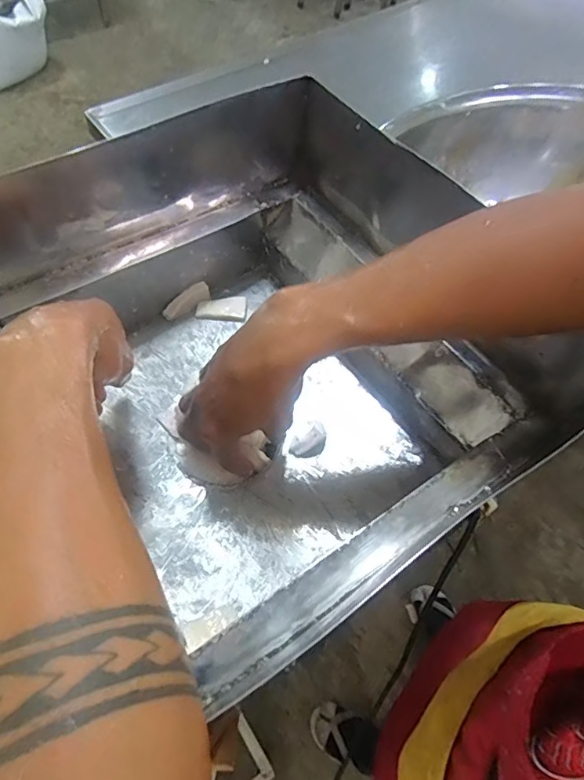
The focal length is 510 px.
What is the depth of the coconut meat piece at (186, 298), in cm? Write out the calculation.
Edges: (164, 317), (208, 286)
Actual size ≈ 5.6 cm
Apparent size = √((208 - 164)² + (317 - 286)²) = 54 px
Distance = focal length × actual size / apparent size = 510 × 5.6 / 54 = 52.9 cm
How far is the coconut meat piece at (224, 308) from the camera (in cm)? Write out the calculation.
Edges: (197, 306), (247, 309)
Actual size ≈ 5.2 cm
Apparent size = √((247 - 197)² + (309 - 306)²) = 50 px
Distance = focal length × actual size / apparent size = 510 × 5.2 / 50 = 53.0 cm
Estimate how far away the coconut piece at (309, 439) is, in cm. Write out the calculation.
Edges: (289, 441), (326, 440)
Actual size ≈ 3.3 cm
Apparent size = √((326 - 289)² + (441 - 440)²) = 37 px
Distance = focal length × actual size / apparent size = 510 × 3.3 / 37 = 45.5 cm
